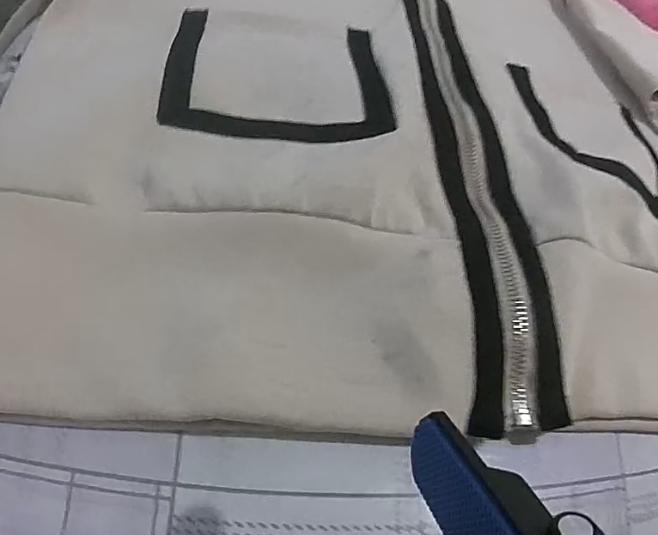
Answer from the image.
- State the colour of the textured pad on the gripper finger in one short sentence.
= The textured pad is blue.
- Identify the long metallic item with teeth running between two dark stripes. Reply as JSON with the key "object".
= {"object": "zipper"}
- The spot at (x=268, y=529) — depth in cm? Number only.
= 16.4
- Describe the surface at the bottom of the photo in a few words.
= A whitish surface with grey lines
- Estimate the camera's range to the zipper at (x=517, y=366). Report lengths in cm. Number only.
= 21.4
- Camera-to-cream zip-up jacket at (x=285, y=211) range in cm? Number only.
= 23.3
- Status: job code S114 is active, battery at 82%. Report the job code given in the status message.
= Job code S114
